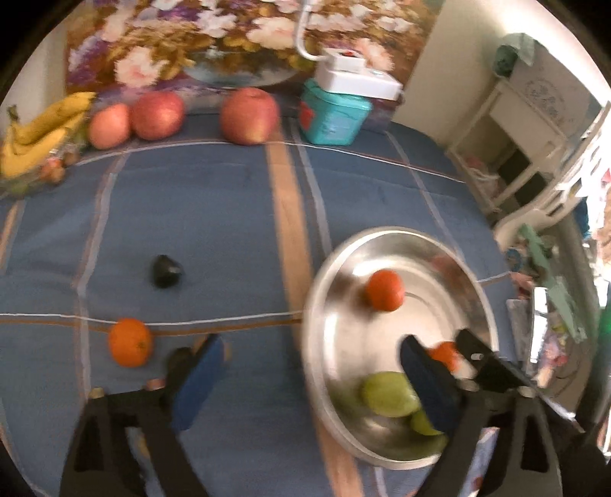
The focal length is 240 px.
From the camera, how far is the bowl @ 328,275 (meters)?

The camera is 0.177m from the bowl @ 328,275.

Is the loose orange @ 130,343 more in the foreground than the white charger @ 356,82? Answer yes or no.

Yes.

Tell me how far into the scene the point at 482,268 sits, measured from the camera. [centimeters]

Its depth is about 29.1cm.

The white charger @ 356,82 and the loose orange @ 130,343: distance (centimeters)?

~34.5cm

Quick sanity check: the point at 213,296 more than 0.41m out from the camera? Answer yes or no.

No.

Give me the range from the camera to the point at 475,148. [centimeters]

Roughly 46.0cm from the viewpoint.

